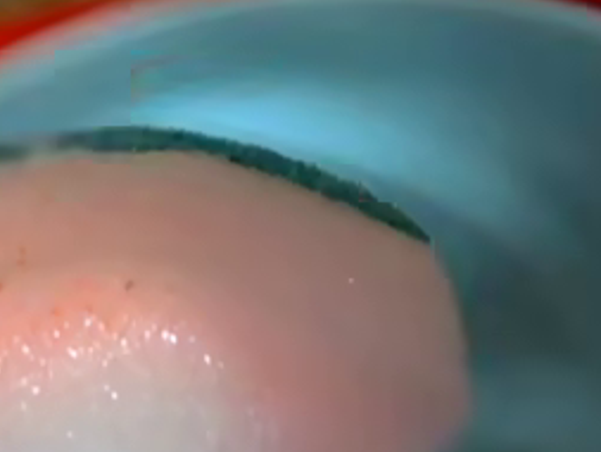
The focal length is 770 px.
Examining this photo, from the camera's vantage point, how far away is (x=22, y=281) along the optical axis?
0.234 ft

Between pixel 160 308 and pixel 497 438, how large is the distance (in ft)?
0.19

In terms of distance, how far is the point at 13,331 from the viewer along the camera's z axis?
0.232ft

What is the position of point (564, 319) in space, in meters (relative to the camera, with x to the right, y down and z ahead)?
(0.034, 0.012, 0.112)

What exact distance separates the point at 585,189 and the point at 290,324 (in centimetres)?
4.9

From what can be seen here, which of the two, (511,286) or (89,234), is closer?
(89,234)

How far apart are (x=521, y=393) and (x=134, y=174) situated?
6.3 centimetres

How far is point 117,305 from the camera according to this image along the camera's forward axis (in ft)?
0.23

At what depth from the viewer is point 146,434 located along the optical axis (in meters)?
0.07

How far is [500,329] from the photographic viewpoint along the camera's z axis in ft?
0.36

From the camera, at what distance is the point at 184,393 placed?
7.2 centimetres

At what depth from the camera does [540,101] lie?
9.7 cm

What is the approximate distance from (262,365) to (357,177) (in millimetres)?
33

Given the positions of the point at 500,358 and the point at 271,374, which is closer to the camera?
the point at 271,374

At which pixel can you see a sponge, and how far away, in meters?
(131,369), 0.071 meters

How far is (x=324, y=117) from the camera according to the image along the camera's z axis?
0.313 feet

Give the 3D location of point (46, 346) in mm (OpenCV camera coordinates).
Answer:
(-24, 11, 71)
